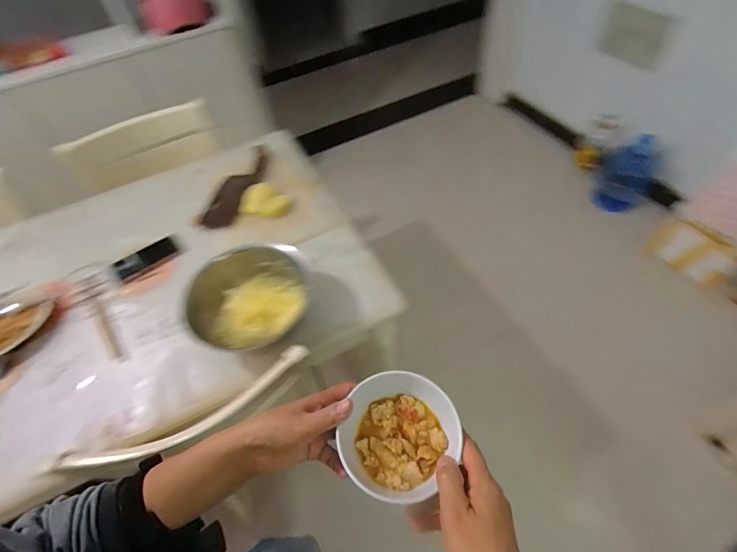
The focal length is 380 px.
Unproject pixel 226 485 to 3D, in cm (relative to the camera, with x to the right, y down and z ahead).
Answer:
(-13.3, 19.7, 36.0)

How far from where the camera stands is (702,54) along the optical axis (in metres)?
1.453

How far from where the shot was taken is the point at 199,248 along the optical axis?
0.925m

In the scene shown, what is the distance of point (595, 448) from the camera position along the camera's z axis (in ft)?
4.082

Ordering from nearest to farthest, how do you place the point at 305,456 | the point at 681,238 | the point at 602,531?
the point at 305,456 → the point at 602,531 → the point at 681,238

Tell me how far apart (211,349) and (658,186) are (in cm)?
195.5

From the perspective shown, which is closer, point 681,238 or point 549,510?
point 549,510

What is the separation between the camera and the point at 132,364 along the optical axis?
29.67 inches

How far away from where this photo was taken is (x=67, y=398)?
726 mm

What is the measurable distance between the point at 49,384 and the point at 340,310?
573 mm

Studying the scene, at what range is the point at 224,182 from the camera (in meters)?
1.066

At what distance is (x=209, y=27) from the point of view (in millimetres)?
1401

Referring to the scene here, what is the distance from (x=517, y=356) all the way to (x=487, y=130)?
1509 millimetres

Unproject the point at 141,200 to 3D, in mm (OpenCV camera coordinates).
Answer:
(-618, -207, 1046)

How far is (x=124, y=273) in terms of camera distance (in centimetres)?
89.1

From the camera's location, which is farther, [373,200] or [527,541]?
[373,200]

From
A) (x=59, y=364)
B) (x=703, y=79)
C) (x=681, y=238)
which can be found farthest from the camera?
(x=681, y=238)

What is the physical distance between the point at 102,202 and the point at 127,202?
5.8 centimetres

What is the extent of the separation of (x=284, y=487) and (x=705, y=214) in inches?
76.40

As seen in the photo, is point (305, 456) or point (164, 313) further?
point (164, 313)

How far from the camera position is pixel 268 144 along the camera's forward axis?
3.698ft

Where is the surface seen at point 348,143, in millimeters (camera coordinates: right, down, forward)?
(-126, -821, 2367)

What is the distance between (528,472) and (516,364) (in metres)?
0.360
